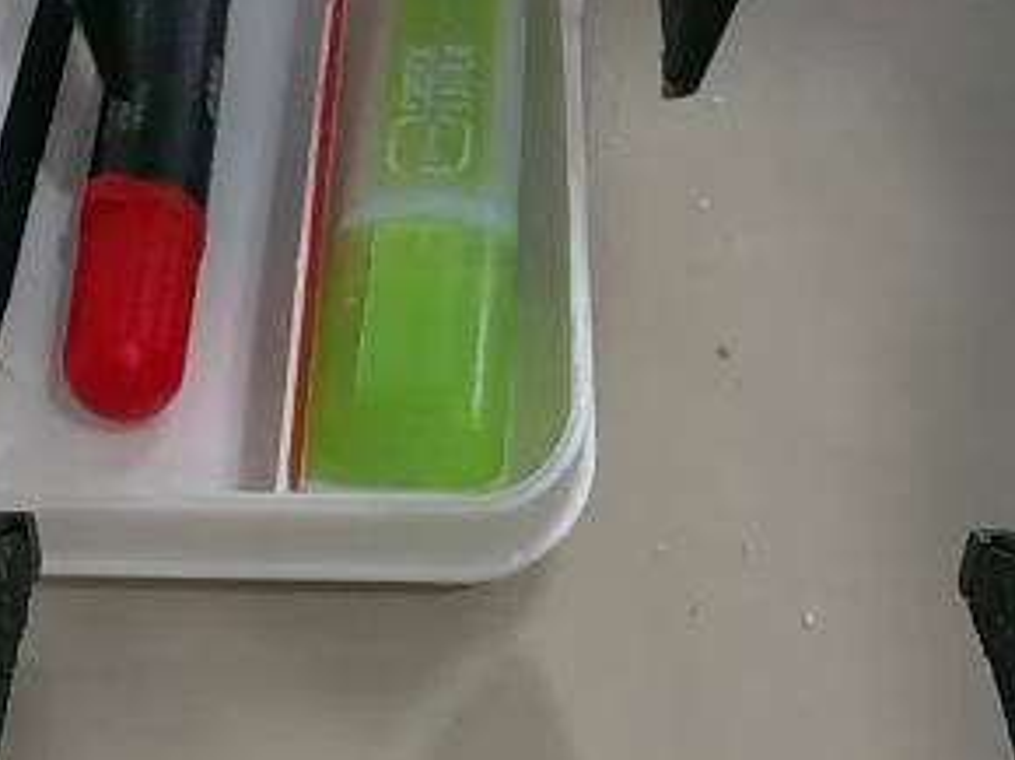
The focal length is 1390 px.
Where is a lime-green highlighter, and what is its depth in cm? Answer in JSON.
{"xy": [411, 404], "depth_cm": 17.6}
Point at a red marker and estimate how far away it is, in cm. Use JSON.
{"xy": [131, 323], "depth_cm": 18.7}
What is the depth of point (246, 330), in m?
0.20
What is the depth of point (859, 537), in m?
0.18
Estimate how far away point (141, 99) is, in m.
0.20
